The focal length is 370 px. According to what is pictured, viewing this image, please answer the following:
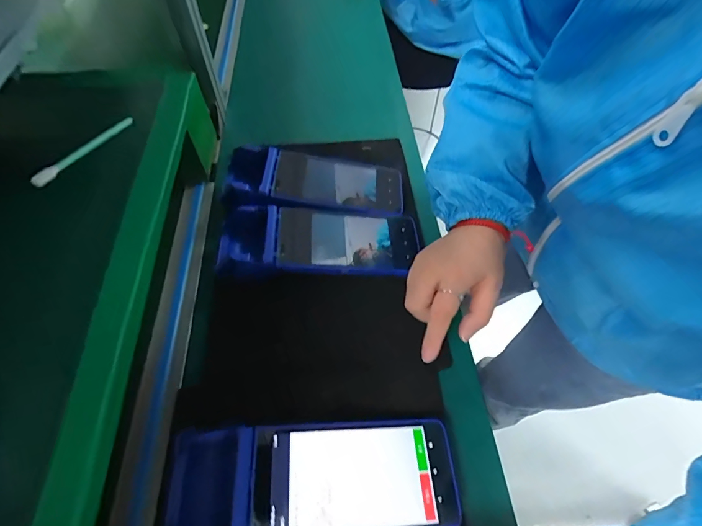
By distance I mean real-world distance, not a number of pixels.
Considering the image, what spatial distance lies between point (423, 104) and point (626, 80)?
1379 millimetres

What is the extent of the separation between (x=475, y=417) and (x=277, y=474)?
0.637 feet

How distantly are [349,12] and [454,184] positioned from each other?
104.4 centimetres

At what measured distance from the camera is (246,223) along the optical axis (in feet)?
1.363

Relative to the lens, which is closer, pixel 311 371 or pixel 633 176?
pixel 633 176

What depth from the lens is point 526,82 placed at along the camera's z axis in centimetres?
33.5

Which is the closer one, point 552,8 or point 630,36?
point 630,36

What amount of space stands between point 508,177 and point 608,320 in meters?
0.172

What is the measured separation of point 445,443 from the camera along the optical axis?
1.041ft

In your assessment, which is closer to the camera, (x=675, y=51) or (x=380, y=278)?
(x=675, y=51)

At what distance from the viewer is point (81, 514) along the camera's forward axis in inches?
9.42

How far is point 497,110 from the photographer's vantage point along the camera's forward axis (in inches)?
14.24

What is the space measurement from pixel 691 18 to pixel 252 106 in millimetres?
779

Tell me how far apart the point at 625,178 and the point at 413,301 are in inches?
7.00

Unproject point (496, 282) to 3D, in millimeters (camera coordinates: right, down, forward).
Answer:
(126, 17, 319)

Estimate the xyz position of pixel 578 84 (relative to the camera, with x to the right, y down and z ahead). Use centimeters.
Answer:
(14.6, -11.5, 23.7)

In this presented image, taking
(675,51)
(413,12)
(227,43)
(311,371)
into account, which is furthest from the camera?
(413,12)

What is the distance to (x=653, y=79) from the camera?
19.4 centimetres

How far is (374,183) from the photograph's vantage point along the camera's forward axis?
0.471 metres

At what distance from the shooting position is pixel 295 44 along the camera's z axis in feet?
3.317

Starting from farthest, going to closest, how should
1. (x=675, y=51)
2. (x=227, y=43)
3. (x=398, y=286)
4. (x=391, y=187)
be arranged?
(x=227, y=43) → (x=391, y=187) → (x=398, y=286) → (x=675, y=51)

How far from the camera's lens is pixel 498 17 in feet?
1.053

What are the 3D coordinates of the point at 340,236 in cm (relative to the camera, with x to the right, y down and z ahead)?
(-1.2, -3.1, 41.9)
